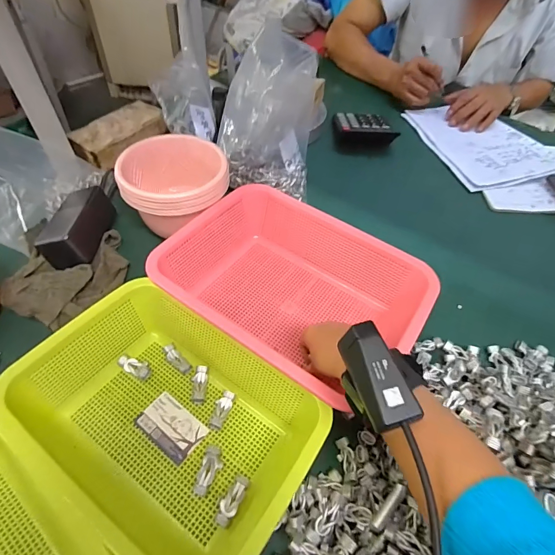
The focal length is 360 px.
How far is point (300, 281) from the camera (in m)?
0.41
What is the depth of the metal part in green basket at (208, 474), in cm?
34.3
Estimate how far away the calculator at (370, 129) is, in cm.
76.5
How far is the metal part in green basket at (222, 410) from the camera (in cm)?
38.7
